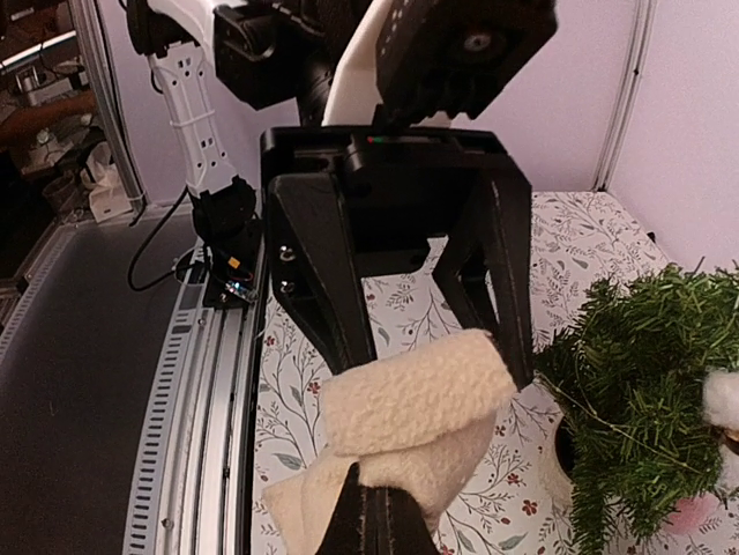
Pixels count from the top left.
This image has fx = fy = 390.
Estimate how far from the lens pixel (443, 359) is. Round it. Reply in plain English.
Answer: That's 9 centimeters.
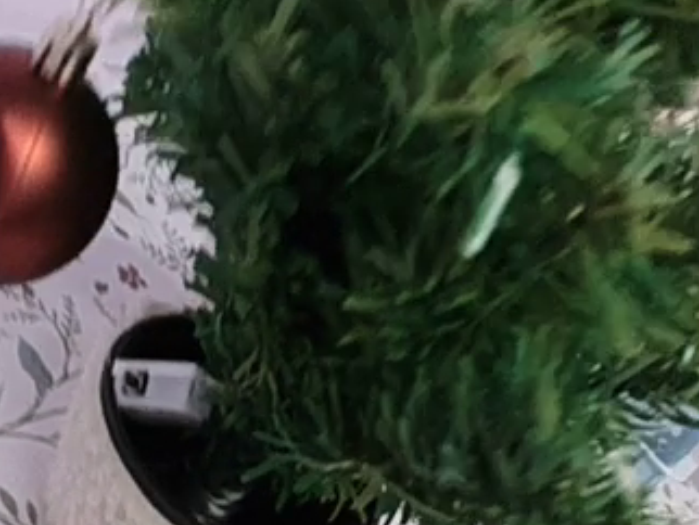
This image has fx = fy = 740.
Estimate how far from the lens pixel (16, 315) is. Round it. Reply in plain English.
Answer: That's 29 centimeters.
